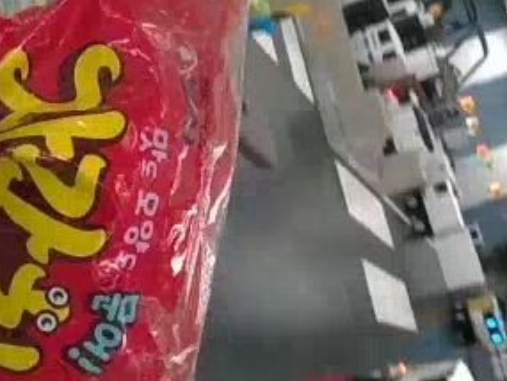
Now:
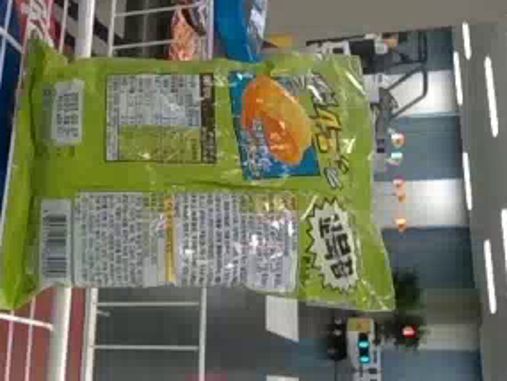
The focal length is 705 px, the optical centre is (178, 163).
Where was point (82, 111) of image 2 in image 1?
out of view
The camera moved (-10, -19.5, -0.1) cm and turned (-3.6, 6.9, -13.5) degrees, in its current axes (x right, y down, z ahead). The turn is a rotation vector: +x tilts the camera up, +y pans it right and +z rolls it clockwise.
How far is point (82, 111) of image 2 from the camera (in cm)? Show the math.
Match in image 1: out of view, so can't triangulate
Estimated depth ≈ 40.9 cm
